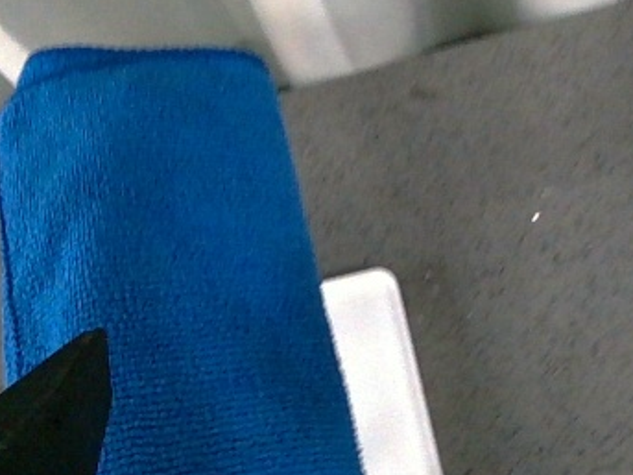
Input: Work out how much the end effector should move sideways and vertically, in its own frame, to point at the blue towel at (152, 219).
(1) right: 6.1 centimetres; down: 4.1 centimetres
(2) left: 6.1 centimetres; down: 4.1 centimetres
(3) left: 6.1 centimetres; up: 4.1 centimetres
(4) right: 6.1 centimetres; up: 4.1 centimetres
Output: 2
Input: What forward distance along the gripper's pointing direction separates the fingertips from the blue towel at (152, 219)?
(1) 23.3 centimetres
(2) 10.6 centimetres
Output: 2
